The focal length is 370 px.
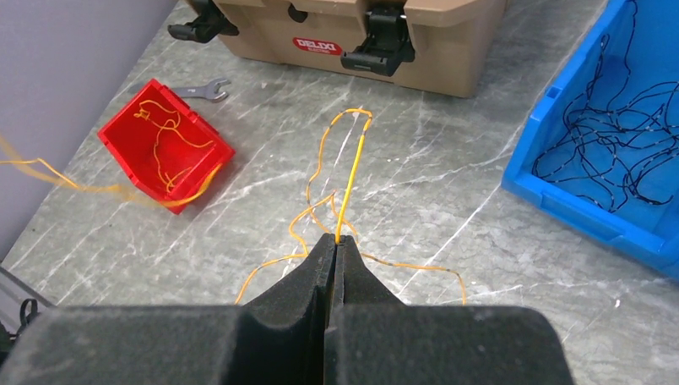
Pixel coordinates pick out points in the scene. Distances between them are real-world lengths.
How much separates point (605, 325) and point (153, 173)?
613 mm

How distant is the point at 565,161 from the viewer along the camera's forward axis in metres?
0.393

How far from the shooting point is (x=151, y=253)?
0.536 m

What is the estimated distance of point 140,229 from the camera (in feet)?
1.840

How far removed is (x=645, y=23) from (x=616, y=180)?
6.62 inches

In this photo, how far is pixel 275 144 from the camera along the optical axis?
21.28 inches

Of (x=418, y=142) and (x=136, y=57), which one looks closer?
(x=418, y=142)

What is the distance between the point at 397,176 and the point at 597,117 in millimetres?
235

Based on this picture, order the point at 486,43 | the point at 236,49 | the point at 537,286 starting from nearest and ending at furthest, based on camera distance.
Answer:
the point at 537,286
the point at 486,43
the point at 236,49

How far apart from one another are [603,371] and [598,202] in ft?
0.501

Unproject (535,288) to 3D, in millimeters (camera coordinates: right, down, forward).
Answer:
(198, 96, 360)

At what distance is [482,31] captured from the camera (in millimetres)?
384

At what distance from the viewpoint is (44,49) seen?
640mm

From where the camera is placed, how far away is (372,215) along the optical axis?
1.470 ft

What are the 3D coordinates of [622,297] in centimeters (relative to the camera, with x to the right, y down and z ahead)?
(26.8, 9.9, 33.4)

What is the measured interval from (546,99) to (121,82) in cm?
78.9

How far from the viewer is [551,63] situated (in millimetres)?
450

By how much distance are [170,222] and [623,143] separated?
0.588 metres

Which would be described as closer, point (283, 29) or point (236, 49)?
point (283, 29)

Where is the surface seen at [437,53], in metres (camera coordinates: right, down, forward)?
(0.108, -0.151, 0.396)

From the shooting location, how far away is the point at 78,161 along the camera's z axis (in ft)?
2.206

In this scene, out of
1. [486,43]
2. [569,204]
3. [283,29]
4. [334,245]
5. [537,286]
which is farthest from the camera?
[283,29]

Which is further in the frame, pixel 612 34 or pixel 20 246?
pixel 20 246
